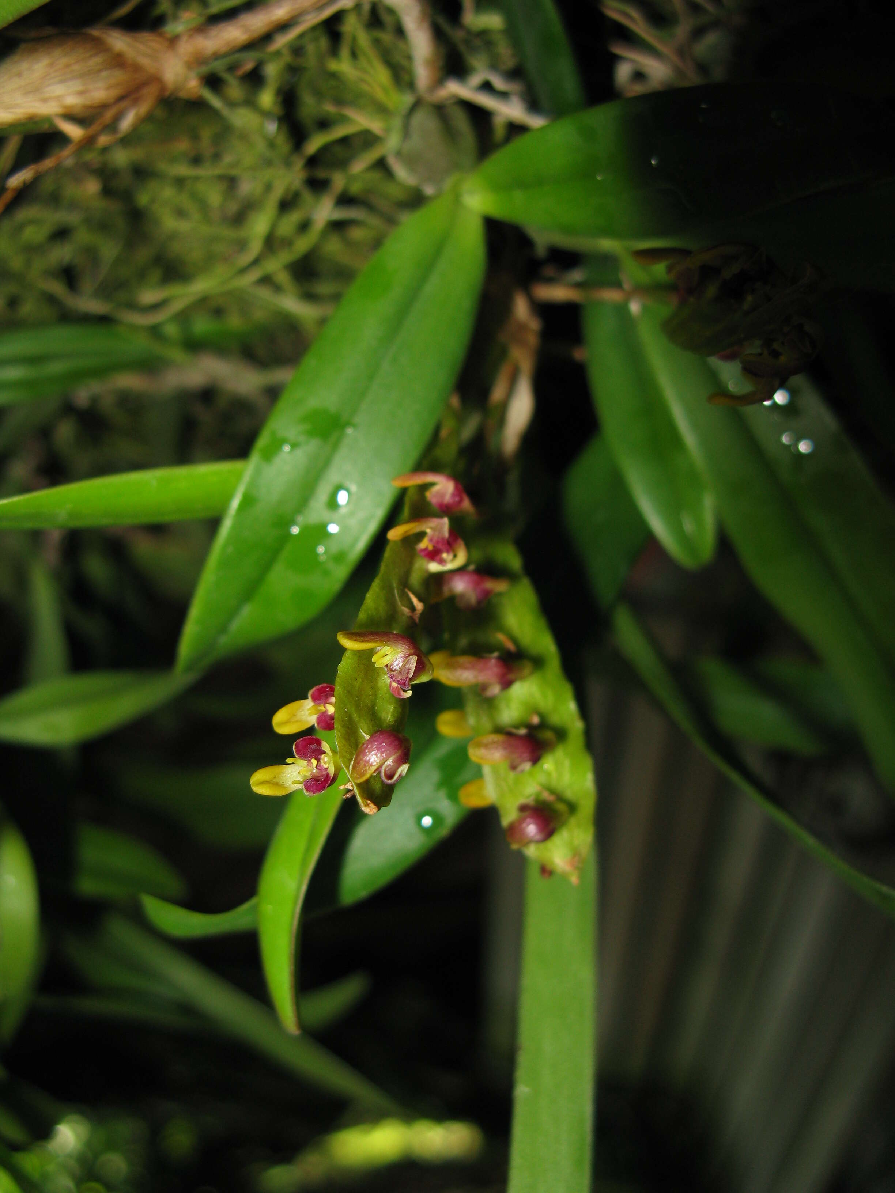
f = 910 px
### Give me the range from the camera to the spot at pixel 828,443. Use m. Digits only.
0.097

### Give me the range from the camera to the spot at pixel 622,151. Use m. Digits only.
0.072

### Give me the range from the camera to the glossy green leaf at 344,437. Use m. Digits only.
0.082

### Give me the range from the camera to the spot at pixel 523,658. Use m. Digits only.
0.075

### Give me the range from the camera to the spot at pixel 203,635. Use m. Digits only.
0.086

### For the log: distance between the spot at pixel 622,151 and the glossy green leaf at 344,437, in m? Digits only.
0.033

